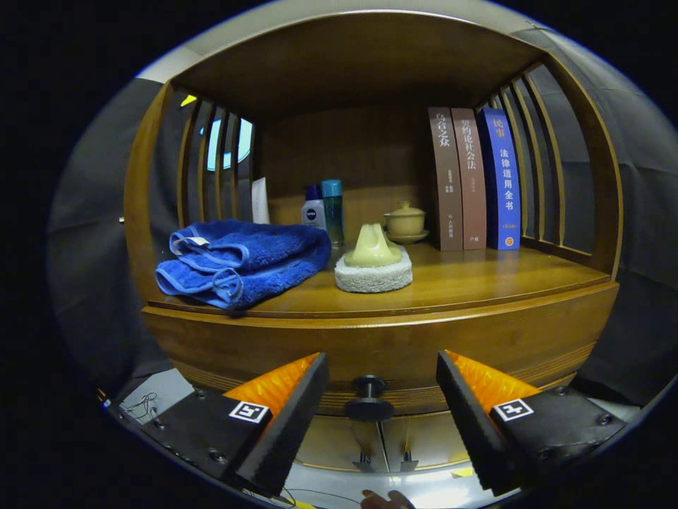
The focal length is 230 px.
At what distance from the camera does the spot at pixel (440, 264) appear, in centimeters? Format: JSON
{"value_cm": 25.1}

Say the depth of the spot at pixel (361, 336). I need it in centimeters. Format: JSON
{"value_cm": 14.2}

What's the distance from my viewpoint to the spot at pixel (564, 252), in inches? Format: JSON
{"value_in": 7.5}

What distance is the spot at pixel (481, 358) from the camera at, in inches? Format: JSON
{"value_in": 5.0}

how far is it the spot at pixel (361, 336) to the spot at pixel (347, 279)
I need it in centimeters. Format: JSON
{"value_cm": 6.5}

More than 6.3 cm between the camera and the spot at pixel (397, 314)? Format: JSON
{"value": true}

